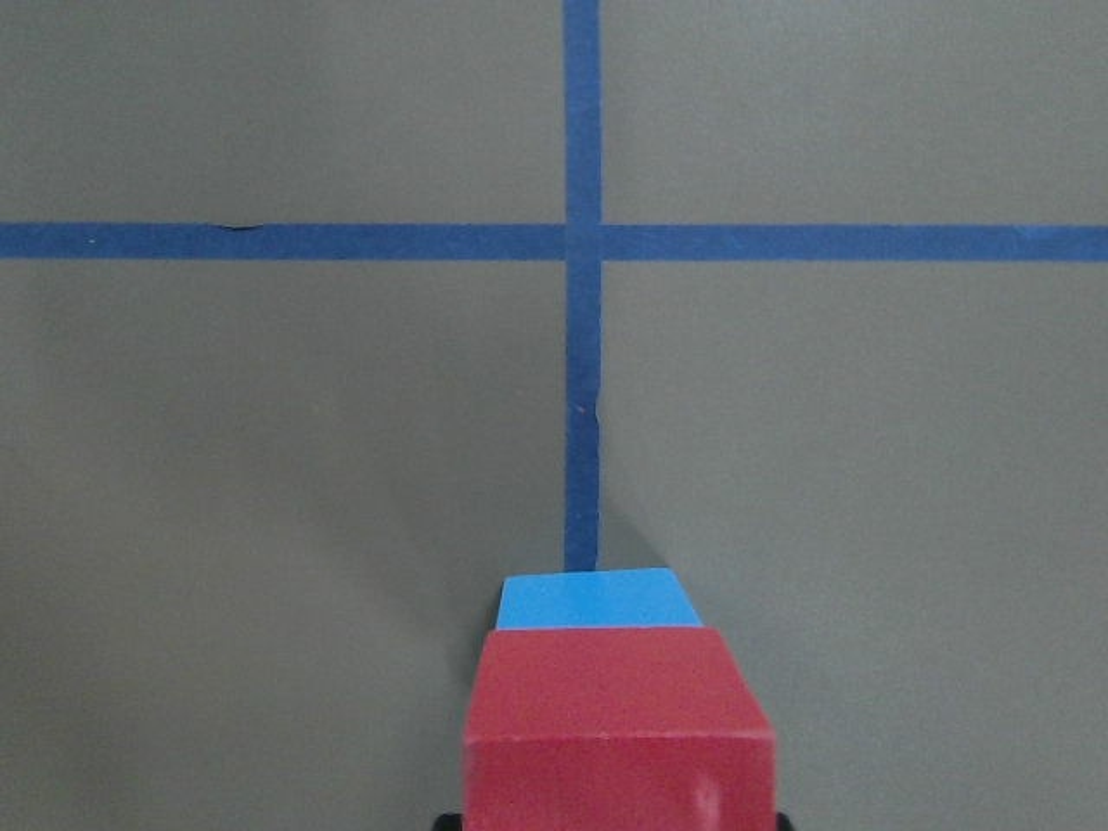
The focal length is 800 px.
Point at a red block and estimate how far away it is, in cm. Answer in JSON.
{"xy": [598, 727], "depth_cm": 13.4}
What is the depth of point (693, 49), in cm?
22.1
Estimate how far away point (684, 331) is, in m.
0.229
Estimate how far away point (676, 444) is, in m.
0.232
